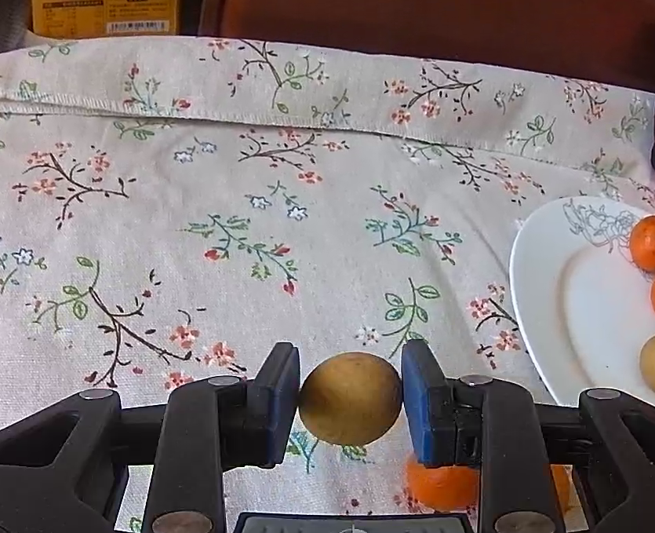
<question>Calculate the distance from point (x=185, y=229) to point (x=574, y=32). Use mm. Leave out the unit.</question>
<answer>288</answer>
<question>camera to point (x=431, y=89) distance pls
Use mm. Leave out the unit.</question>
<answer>326</answer>
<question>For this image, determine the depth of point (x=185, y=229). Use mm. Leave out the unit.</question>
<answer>252</answer>
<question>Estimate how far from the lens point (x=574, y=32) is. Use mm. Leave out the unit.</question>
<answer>351</answer>
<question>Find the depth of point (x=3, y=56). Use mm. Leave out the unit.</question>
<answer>275</answer>
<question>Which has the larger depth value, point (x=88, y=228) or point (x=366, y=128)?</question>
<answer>point (x=366, y=128)</answer>
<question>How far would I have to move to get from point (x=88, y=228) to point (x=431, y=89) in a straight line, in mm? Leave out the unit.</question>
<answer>205</answer>
